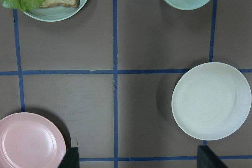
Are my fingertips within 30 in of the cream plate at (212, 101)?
Yes

